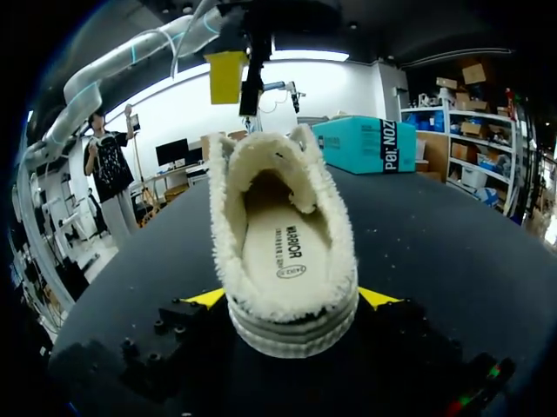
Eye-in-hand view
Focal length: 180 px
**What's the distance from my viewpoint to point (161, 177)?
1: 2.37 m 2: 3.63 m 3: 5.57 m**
1

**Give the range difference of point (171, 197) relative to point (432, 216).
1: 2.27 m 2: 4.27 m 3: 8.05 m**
1

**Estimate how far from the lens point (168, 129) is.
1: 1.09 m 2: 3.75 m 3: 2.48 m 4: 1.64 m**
3

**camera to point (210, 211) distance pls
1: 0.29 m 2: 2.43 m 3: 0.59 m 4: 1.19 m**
1

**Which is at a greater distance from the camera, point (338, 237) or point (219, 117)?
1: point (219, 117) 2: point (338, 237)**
1

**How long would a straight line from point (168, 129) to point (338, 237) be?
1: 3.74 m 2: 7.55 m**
1

